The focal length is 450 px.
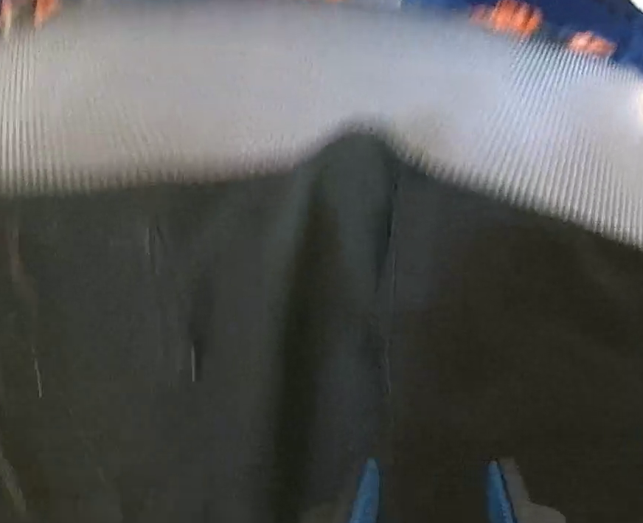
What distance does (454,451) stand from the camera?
0.533ft

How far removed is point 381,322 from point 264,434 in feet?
0.217

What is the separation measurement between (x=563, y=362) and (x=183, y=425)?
0.548ft

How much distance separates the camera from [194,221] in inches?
7.74

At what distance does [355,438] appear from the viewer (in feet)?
0.530

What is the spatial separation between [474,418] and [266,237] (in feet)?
0.376

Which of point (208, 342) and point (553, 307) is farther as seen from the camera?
point (553, 307)

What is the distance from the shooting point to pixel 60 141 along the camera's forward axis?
267 mm

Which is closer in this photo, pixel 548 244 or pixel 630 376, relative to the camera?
pixel 630 376

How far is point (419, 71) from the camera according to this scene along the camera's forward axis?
1.088ft

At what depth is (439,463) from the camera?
160mm

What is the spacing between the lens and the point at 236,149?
0.263 meters

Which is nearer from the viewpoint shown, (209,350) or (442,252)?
(209,350)

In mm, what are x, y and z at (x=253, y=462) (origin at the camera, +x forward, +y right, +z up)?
(151, -26, -69)

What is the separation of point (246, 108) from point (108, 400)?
200 mm

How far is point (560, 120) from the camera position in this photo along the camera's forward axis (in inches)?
12.73

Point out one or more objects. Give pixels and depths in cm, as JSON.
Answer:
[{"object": "dark pants", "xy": [353, 330], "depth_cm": 18.2}]

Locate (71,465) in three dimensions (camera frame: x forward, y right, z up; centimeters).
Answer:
(14.1, -9.7, -6.7)
